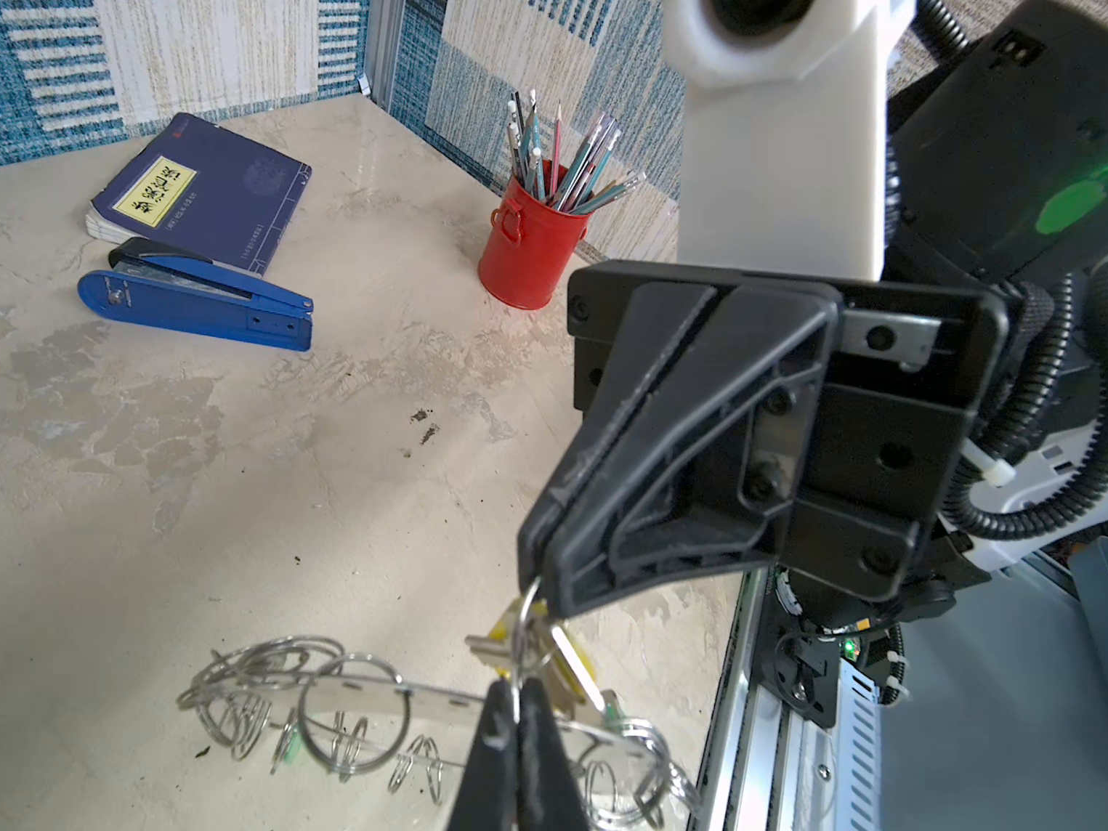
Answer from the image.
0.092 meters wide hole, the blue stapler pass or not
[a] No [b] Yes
[b] Yes
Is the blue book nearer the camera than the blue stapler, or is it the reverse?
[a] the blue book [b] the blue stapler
[b] the blue stapler
